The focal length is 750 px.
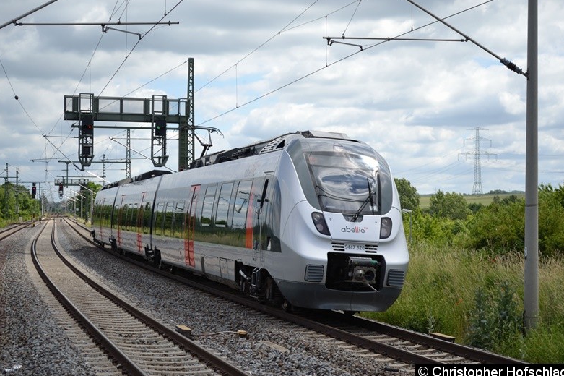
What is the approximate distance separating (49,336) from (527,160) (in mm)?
8502

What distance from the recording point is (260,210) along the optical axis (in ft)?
49.4

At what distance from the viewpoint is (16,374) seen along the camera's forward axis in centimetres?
989

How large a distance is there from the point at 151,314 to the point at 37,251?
2668 cm

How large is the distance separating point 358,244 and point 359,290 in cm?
83

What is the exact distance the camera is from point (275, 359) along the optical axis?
1056 centimetres

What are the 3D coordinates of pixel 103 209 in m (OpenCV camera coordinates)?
(-10.03, 1.20, 42.46)

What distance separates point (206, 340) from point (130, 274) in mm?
14751

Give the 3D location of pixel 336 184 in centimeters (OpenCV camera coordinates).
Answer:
(100, -7, 1381)

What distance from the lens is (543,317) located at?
12470 mm

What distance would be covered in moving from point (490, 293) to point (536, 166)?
2849 millimetres

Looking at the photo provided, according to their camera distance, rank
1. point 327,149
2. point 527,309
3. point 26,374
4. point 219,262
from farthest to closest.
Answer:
point 219,262, point 327,149, point 527,309, point 26,374

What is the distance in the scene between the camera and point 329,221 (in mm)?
13234

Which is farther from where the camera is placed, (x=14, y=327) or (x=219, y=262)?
(x=219, y=262)

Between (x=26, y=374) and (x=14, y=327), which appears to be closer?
(x=26, y=374)

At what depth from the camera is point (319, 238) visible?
13117 mm

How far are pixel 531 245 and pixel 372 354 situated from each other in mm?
3468

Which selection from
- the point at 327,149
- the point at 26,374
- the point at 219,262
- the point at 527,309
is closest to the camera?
the point at 26,374

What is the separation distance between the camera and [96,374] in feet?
32.0

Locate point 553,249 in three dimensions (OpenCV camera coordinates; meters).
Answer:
(7.50, 1.69, 20.85)

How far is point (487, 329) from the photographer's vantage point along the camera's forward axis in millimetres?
11805

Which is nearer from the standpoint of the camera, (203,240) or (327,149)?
(327,149)

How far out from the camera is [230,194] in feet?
57.4
